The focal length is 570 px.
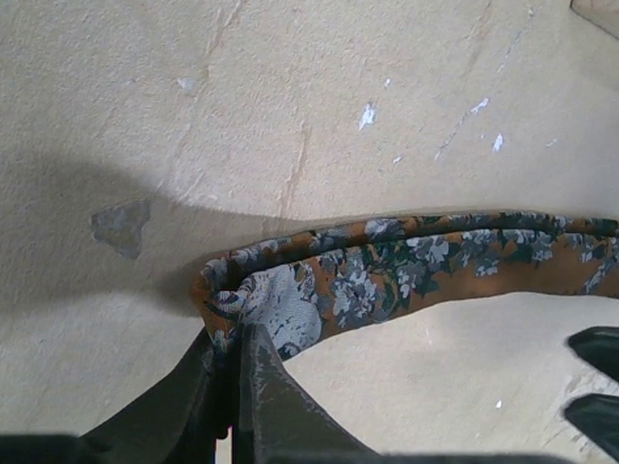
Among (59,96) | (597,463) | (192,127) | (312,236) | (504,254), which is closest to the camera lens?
(59,96)

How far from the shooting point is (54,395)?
0.156 meters

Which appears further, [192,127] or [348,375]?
[348,375]

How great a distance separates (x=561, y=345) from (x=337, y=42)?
252 mm

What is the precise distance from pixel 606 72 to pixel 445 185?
97 millimetres

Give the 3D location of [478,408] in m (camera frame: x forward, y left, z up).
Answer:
(0.309, -0.090, -0.095)

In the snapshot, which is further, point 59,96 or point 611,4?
point 611,4

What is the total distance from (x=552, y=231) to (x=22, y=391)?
0.733 ft

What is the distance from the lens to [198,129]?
15.1 cm

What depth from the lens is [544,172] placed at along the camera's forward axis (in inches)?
10.03

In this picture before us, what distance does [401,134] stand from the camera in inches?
7.70

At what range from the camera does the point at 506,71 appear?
0.704 ft

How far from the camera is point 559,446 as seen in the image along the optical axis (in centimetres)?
40.3

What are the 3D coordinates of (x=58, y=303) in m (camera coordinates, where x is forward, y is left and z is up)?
(0.146, 0.067, -0.019)

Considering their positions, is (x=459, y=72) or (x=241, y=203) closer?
(x=241, y=203)

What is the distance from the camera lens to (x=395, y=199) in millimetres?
206

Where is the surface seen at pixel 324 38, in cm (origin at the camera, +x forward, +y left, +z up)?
(16.3, -0.4, 5.5)

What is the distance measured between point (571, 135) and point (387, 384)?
0.447 feet

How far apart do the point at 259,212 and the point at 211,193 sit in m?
0.018

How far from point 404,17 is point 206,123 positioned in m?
0.073

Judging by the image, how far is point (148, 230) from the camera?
0.504 feet

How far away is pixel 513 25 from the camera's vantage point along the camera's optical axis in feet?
0.679

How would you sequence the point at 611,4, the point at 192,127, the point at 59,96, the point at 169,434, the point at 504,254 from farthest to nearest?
the point at 504,254 → the point at 611,4 → the point at 192,127 → the point at 59,96 → the point at 169,434
